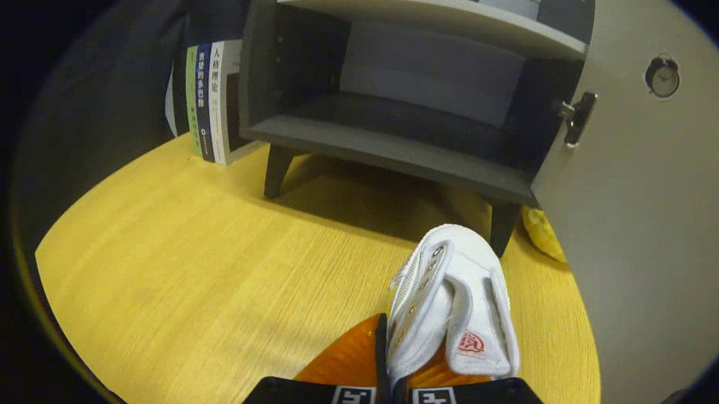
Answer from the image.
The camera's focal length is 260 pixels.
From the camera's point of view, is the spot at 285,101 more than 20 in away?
no
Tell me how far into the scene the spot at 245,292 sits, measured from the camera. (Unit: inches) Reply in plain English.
About 9.2 in from the camera.
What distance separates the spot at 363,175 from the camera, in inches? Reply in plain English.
Roughly 17.0 in from the viewpoint.
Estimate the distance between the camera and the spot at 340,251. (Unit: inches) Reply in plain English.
About 11.5 in from the camera.
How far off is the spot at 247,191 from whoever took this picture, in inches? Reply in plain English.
I'd say 14.7 in.
